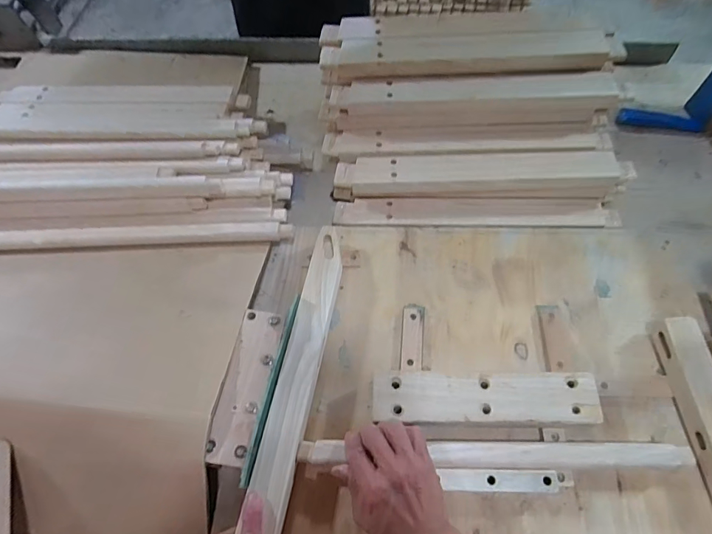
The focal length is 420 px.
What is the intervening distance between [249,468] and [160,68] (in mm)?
769

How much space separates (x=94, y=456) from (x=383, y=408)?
1.099 feet

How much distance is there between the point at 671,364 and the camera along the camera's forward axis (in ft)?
1.581

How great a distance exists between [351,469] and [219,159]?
1.431 ft

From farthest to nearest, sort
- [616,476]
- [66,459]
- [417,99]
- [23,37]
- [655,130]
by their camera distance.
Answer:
[23,37] → [655,130] → [417,99] → [66,459] → [616,476]

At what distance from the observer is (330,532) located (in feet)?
1.510

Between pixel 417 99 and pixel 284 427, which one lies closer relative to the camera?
pixel 284 427

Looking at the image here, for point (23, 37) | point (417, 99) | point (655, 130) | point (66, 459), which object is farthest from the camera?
point (23, 37)

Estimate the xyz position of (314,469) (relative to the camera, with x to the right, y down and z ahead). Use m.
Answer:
(-0.046, 0.232, 0.489)

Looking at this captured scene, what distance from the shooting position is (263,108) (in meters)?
0.811

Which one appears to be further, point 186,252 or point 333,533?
point 186,252

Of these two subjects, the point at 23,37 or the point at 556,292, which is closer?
the point at 556,292

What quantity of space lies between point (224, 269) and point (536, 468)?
440mm

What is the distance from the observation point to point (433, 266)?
596 mm

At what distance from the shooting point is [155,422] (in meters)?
0.499

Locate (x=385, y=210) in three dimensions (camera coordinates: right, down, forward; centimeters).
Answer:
(4.7, -8.6, 64.1)

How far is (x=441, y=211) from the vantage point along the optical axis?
24.51 inches

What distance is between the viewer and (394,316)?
0.567m

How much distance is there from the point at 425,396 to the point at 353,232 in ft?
0.868

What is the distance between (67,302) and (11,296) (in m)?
0.071

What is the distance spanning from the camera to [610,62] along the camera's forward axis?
23.36 inches

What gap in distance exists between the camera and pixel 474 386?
1.559 feet

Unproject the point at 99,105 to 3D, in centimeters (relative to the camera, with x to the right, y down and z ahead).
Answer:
(-44.1, -28.0, 76.5)
